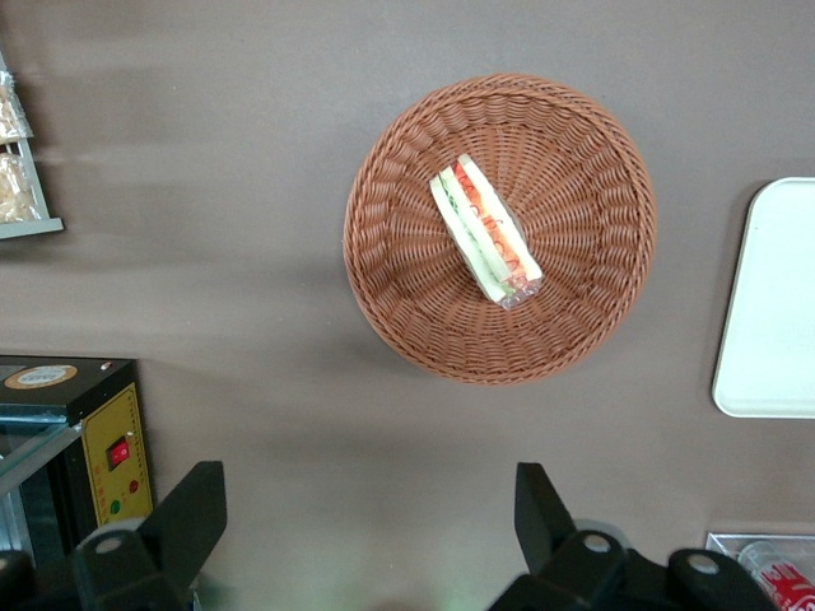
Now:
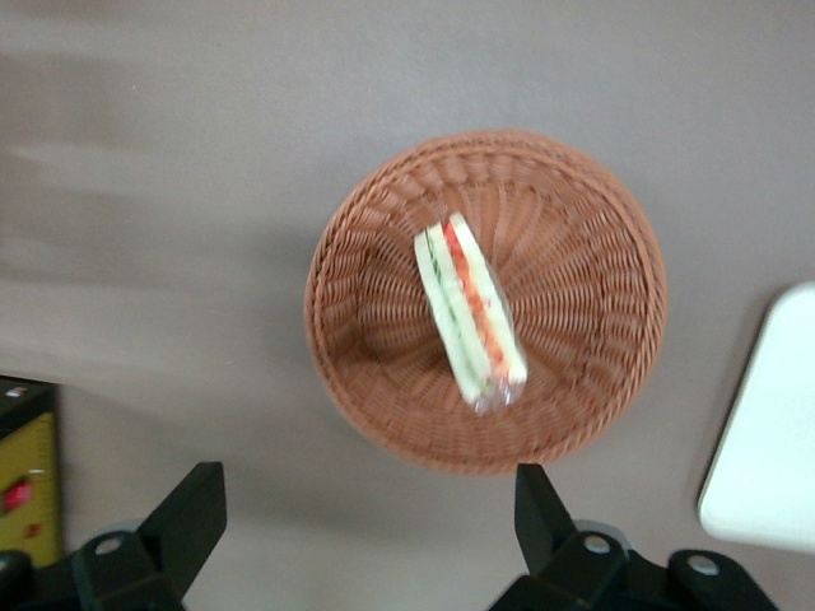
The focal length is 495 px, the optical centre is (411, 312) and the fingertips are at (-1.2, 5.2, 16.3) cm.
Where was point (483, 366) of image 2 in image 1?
[503, 270]
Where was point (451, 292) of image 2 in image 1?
[467, 218]
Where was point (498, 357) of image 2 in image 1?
[515, 261]
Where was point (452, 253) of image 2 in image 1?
[464, 187]
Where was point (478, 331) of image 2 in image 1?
[495, 244]
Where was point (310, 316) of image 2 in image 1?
[349, 260]
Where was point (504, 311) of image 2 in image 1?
[516, 226]
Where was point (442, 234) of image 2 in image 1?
[453, 174]
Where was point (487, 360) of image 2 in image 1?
[506, 265]
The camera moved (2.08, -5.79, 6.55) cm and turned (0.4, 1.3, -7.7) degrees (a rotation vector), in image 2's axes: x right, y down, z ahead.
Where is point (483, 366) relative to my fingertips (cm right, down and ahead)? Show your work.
Match in image 1: (503, 270)
Lens distortion: small
Without the rotation = (503, 270) rotated by (-0.4, -1.3, 7.7) degrees = (496, 286)
Disparity in y = 286 − 366 = -80 px
Pixels from centre = 286 − 312 = -26 px
Depth = (focal length × move down − pixels from centre × move ahead) ÷ disparity = (495 × (-5.79) − (-26) × 6.55) ÷ (-80) = (-2866.05 − (-170.3)) ÷ (-80) = -2695.75 ÷ (-80) = 33.7 cm
Right of the camera = (x − centre x) × depth ÷ focal length = (483 − 411) × 33.7 ÷ 495 = 4.9 cm
Down from the camera = (y − centre y) × depth ÷ focal length = (366 − 312) × 33.7 ÷ 495 = 3.7 cm
From the fingertips = (right, down, depth) − fingertips = (4.9, 3.7, 33.7) − (-1.2, 5.2, 16.3) = (6.1, -1.5, 17.4) cm
Is that point where the fingertips would close? no
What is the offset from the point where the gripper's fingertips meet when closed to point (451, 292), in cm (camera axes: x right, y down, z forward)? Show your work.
Match in image 1: (467, 218)
Lens distortion: small
Without the rotation = (467, 218) rotated by (-0.4, -1.3, 7.7) degrees = (467, 229)
Disparity in y = 229 − 292 = -63 px
Pixels from centre = 229 − 312 = -83 px
Depth = (focal length × move down − pixels from centre × move ahead) ÷ disparity = (495 × (-5.79) − (-83) × 6.55) ÷ (-63) = (-2866.05 − (-543.65)) ÷ (-63) = -2322.4 ÷ (-63) = 36.9 cm
Right of the camera = (x − centre x) × depth ÷ focal length = (451 − 411) × 36.9 ÷ 495 = 3.0 cm
Down from the camera = (y − centre y) × depth ÷ focal length = (292 − 312) × 36.9 ÷ 495 = -1.5 cm
From the fingertips = (right, down, depth) − fingertips = (3.0, -1.5, 36.9) − (-1.2, 5.2, 16.3) = (4.2, -6.7, 20.6) cm
Is that point where the fingertips would close? no
